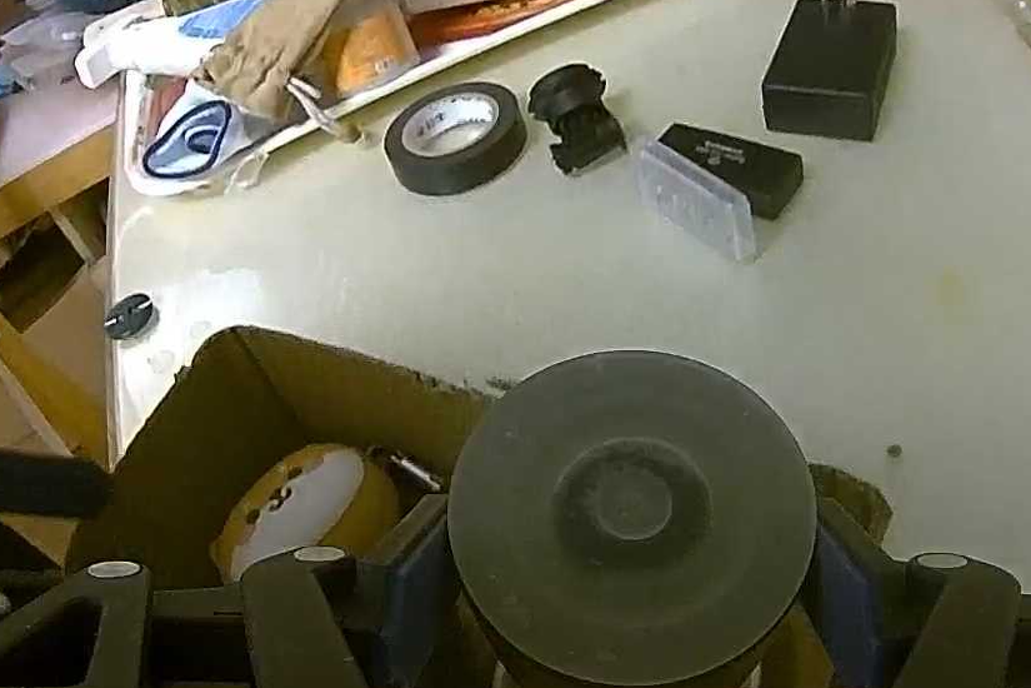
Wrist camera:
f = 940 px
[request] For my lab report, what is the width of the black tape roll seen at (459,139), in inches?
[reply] 2.8
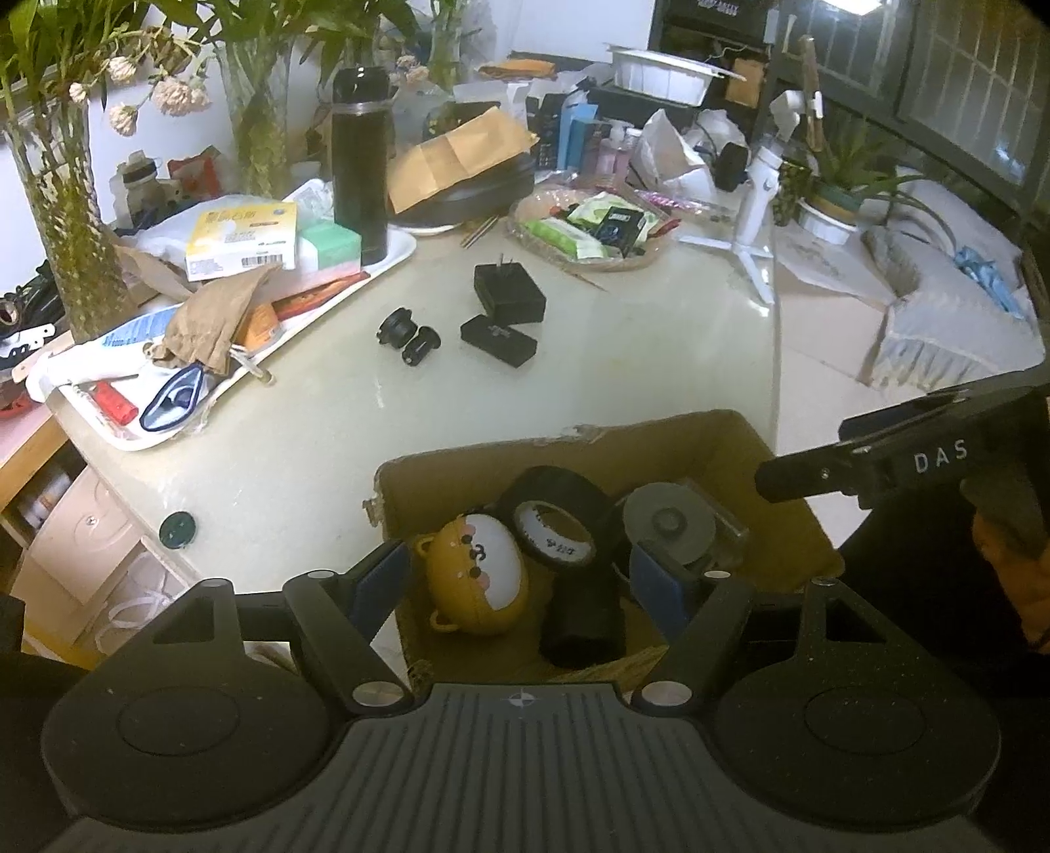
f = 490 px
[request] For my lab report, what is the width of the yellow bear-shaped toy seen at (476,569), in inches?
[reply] 2.0
